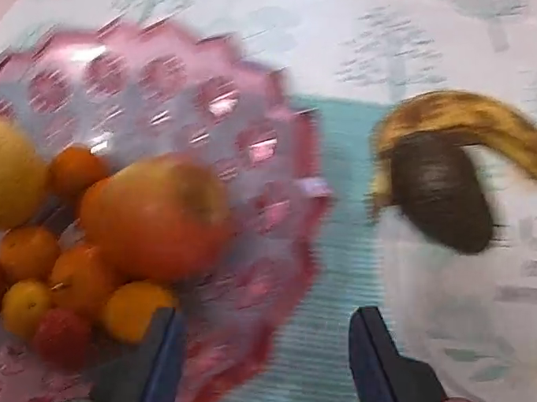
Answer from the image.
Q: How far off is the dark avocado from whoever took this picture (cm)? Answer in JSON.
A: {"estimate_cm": 25.2}
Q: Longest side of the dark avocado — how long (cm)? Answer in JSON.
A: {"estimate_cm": 7.3}
